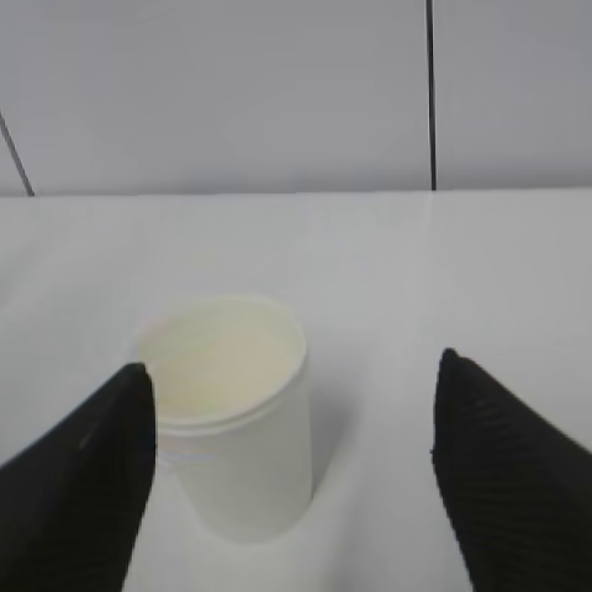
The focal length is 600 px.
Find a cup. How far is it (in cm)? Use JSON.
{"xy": [230, 418], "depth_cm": 20.8}
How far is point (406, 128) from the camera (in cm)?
48.8
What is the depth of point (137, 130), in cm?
55.4
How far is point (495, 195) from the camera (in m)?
0.472
